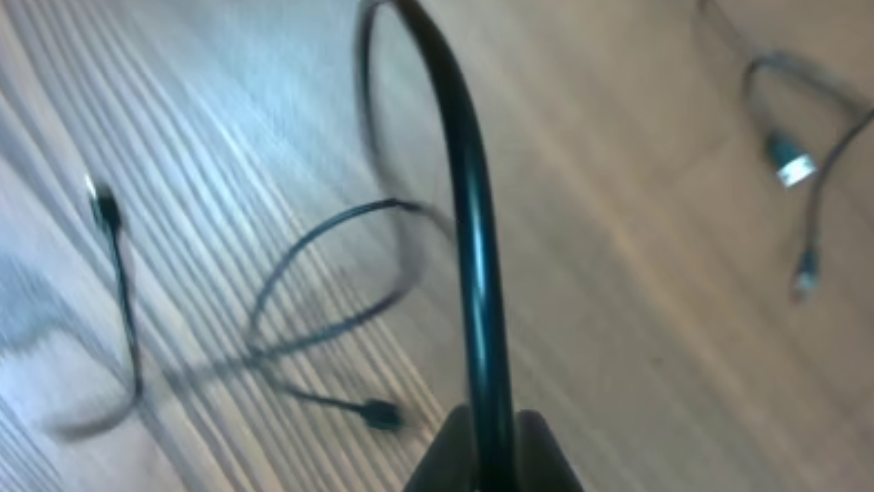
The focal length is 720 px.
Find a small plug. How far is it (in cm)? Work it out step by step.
Position in the image: (792, 159)
Opposite edges: (771, 131), (803, 180)
Span in the image = √((803 − 771)² + (180 − 131)²) = 59 px
Real span ≈ 3.4 cm
Distance = focal length × real span ÷ span in the image = 720 × 3.4 ÷ 59 = 41.5 cm
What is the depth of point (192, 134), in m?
0.358
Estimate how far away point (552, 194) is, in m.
0.392
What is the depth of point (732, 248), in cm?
40.8
